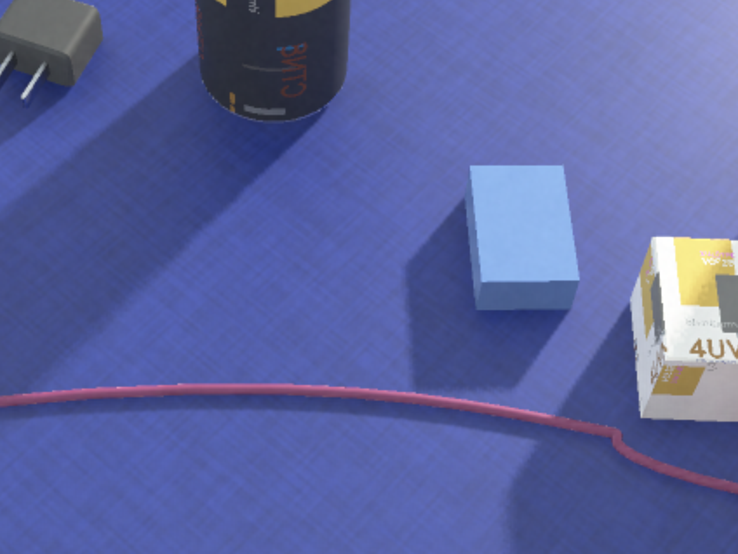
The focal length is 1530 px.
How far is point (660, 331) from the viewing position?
0.461 meters

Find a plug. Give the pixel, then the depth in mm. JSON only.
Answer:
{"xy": [44, 40], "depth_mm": 533}

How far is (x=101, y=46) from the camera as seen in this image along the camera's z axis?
0.557 m

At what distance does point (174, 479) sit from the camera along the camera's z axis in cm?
46.7

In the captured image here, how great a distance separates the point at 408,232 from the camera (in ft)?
1.705

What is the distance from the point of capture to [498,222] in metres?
0.502

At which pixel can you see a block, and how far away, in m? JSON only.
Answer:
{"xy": [521, 237], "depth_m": 0.499}

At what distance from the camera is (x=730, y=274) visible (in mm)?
470

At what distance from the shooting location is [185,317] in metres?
0.498
